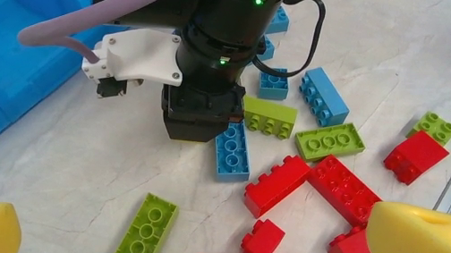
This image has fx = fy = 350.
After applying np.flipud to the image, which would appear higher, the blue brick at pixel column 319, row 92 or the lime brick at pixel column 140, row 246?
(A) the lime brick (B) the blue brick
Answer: A
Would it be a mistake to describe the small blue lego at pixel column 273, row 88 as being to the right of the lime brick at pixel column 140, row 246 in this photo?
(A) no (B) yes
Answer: A
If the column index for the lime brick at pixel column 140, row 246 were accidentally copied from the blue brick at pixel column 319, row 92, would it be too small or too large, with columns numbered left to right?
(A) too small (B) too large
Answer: B
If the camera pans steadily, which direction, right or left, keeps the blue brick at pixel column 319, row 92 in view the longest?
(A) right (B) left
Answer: A
